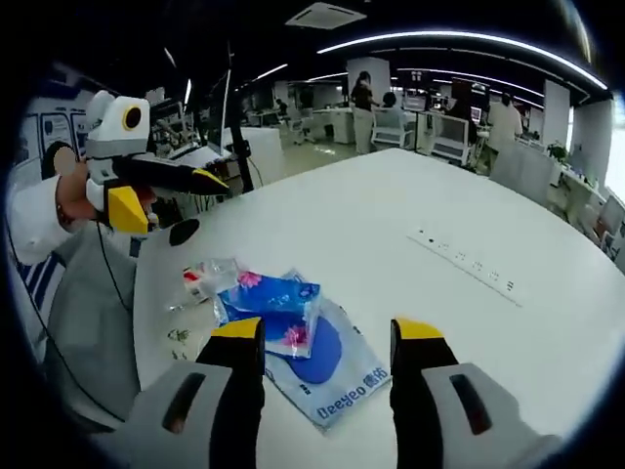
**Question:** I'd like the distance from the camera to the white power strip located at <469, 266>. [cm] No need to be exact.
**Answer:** 31

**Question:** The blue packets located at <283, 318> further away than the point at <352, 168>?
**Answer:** No.

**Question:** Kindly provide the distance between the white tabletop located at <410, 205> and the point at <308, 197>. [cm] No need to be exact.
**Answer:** 28

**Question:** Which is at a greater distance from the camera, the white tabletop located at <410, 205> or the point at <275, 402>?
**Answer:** white tabletop located at <410, 205>

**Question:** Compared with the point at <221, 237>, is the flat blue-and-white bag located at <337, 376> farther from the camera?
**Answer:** No.

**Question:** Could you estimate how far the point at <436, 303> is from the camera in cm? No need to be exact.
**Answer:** 27

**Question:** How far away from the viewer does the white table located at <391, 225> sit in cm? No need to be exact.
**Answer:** 44

